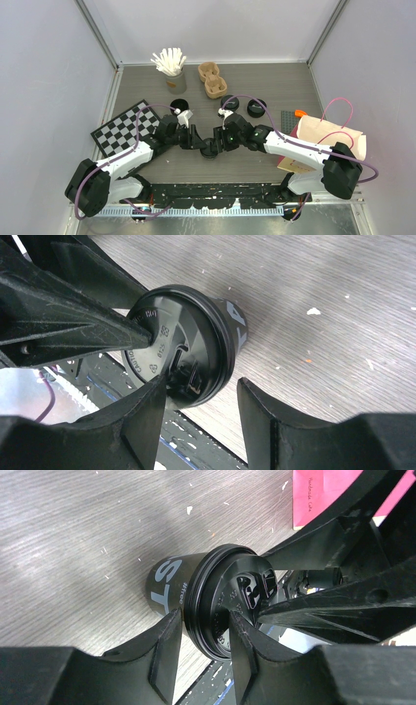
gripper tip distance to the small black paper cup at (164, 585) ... 5 cm
